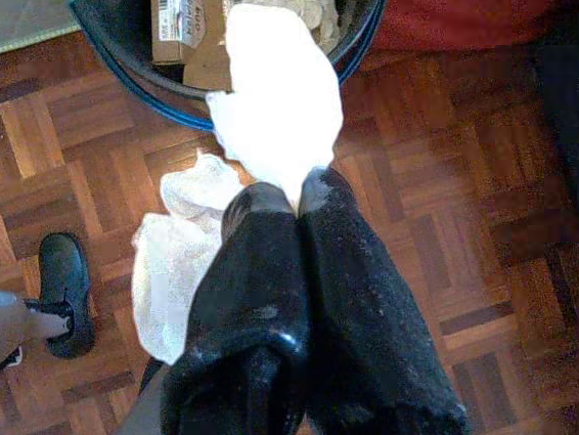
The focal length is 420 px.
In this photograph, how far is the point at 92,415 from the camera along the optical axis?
2.168 feet

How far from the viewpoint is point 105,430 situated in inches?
26.04

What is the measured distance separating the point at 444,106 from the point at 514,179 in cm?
16.2

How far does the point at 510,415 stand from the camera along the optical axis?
2.218 feet

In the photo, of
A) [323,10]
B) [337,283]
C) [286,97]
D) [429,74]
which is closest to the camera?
[337,283]

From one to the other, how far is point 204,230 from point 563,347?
755 millimetres

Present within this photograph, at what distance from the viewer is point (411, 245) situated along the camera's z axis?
661mm

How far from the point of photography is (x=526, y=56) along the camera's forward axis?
0.638m

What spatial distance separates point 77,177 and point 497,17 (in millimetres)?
673

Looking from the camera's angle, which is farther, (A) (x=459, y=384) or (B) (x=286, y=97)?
(A) (x=459, y=384)

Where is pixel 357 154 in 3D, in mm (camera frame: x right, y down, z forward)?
(108, -101, 651)

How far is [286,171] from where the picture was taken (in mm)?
94

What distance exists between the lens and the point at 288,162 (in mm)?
95

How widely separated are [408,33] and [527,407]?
0.627 metres

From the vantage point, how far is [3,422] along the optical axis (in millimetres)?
660

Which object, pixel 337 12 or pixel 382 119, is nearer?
pixel 337 12

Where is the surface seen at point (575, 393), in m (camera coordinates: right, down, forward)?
(0.469, 0.289, 0.672)

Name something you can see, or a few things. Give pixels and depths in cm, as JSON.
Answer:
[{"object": "black bin", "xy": [125, 67], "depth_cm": 36.8}, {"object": "crumpled white tissue", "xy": [275, 92], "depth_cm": 10.1}]
